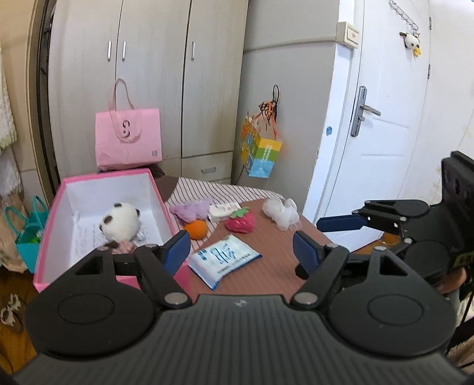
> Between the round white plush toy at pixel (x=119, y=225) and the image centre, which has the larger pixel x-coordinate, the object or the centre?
the centre
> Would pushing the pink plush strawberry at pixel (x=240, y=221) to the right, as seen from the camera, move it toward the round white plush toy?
no
